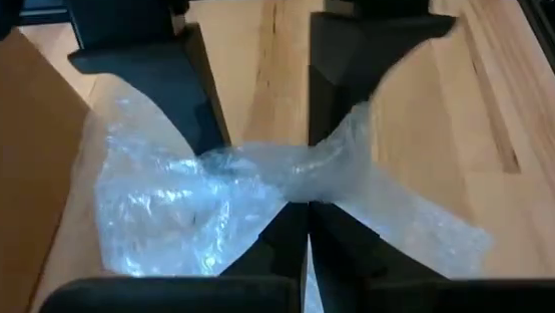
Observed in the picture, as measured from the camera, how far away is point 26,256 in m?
0.241

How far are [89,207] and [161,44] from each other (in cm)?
24.4

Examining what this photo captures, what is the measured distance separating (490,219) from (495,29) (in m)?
0.233

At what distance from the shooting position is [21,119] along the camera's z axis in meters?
0.239

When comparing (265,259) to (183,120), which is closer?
(265,259)

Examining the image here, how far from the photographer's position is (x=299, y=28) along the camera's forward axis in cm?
38.7

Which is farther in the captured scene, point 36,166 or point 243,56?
point 243,56

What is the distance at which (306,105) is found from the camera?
327mm

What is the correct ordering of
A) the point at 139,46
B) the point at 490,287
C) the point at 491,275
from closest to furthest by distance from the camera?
the point at 490,287
the point at 139,46
the point at 491,275

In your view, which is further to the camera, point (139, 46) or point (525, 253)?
point (525, 253)

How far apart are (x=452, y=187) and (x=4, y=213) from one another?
0.339 metres

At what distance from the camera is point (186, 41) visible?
10.1 centimetres

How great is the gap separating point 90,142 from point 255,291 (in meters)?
0.340

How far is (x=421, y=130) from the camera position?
0.300 meters

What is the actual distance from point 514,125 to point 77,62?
1.117 feet

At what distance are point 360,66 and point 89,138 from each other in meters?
0.298

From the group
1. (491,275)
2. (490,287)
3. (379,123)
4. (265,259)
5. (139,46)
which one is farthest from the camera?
(379,123)

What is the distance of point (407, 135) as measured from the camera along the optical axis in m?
0.299

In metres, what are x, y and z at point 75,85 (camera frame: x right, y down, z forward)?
(-0.229, -0.080, 0.365)

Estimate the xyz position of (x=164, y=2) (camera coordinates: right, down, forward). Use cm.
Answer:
(-3.3, -4.5, 9.4)

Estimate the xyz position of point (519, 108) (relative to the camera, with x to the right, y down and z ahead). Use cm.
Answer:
(22.9, -4.5, 30.3)

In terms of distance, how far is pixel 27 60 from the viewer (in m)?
0.247

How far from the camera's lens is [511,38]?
35.1 cm
